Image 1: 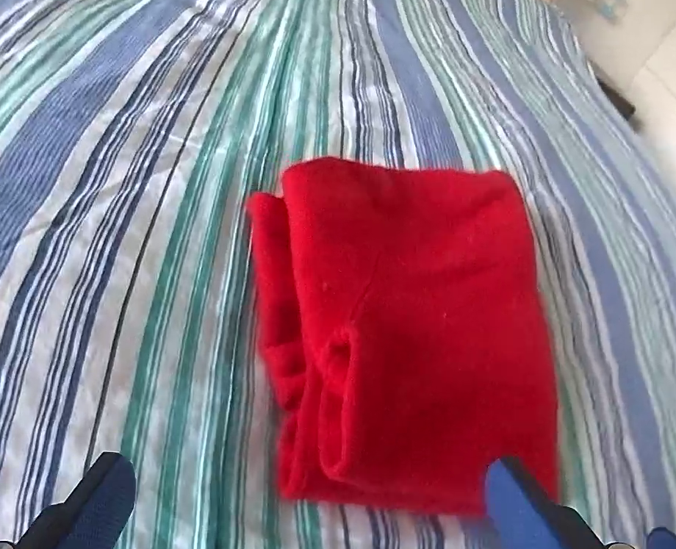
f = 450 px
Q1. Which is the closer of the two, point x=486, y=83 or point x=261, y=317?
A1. Point x=261, y=317.

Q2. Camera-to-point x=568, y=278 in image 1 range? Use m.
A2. 0.404 metres.

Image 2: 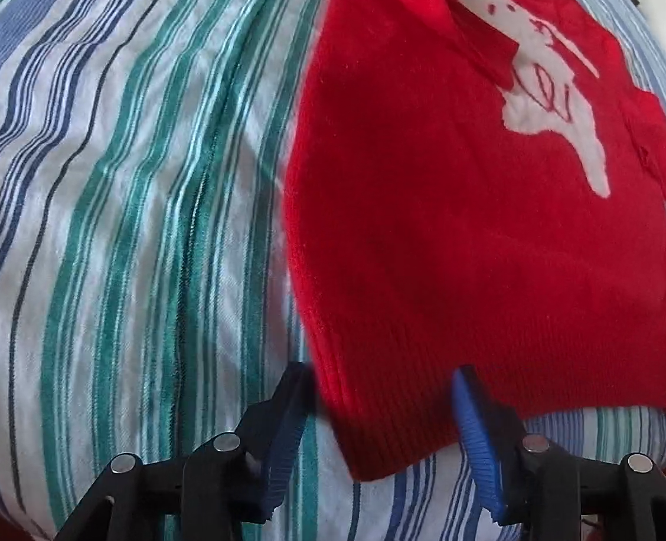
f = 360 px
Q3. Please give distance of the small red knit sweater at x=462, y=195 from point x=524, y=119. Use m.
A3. 0.094 metres.

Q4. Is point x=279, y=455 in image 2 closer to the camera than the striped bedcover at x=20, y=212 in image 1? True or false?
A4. True.

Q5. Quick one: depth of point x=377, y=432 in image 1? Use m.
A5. 0.208 metres.

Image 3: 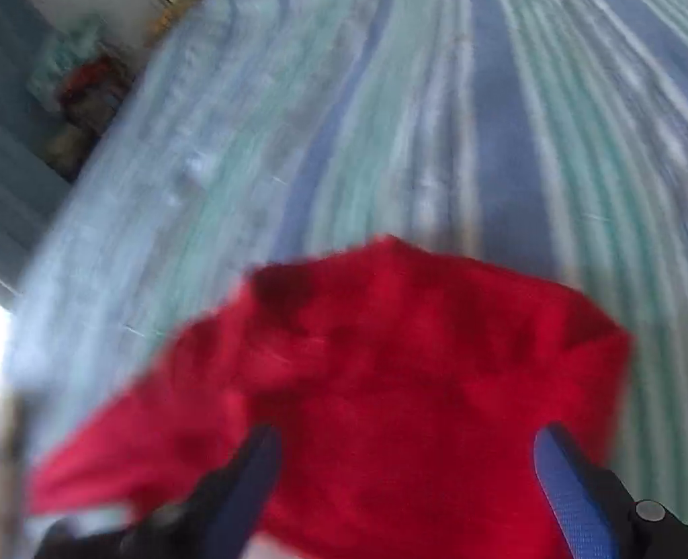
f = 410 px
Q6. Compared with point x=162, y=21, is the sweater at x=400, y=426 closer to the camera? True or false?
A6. True.

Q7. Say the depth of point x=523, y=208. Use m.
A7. 0.264 metres.

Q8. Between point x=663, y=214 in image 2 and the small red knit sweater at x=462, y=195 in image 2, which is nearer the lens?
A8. The small red knit sweater at x=462, y=195 in image 2.

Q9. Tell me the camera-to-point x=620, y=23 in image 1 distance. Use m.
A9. 1.566 metres.

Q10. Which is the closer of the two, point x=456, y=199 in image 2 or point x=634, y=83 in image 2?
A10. Point x=456, y=199 in image 2.

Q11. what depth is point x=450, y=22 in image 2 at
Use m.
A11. 0.174 metres.

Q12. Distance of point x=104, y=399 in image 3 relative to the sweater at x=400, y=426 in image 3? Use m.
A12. 0.359 metres.

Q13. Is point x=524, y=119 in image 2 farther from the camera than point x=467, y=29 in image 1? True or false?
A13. False.

